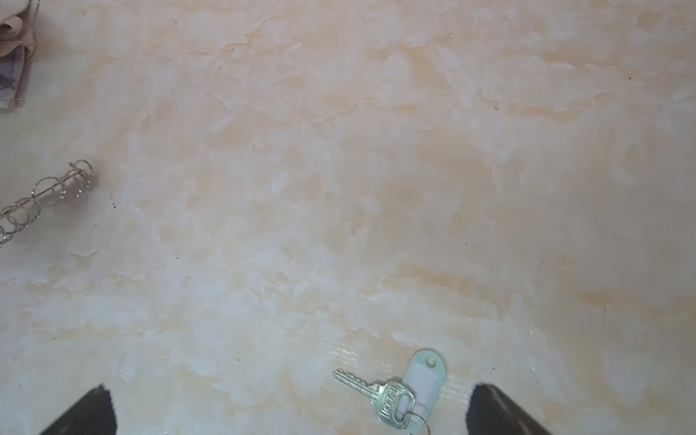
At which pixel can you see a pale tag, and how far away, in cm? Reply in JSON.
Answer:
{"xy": [424, 382], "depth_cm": 25.9}

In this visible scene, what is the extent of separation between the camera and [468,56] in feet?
1.098

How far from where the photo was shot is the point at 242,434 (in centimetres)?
25.0

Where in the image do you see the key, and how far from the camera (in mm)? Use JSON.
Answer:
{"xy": [380, 396], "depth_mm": 256}

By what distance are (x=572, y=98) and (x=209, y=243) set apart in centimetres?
30.5

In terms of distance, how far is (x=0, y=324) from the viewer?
10.77 inches

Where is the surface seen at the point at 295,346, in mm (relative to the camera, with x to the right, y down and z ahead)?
(-39, 85, 266)

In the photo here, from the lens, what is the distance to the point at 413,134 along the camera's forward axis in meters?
0.314

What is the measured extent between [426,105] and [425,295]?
14.5 centimetres

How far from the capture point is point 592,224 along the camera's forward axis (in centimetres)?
28.9

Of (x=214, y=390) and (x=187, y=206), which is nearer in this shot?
(x=214, y=390)

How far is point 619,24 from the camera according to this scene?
33.9 cm

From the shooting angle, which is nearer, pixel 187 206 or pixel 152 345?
pixel 152 345

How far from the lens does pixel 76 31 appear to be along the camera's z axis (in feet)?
1.199

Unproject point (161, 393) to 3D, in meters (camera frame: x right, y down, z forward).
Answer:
(-0.136, 0.119, 0.257)

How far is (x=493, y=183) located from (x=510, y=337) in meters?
0.102

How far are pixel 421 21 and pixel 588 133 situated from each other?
0.525ft

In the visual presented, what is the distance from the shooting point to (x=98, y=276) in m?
0.284
